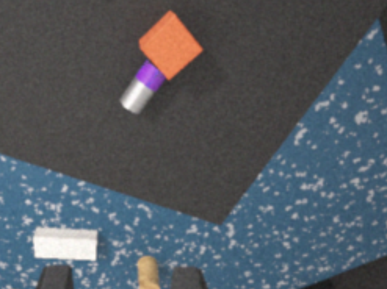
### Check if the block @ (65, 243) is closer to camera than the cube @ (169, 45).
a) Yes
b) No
b

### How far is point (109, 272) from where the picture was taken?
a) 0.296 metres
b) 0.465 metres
b

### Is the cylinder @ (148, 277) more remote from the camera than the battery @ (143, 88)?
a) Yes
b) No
a

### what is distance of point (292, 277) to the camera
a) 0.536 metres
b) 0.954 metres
a

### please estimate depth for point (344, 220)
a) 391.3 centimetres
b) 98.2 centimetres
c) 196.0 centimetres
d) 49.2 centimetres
d

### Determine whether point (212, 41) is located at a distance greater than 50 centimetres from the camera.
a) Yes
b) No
b

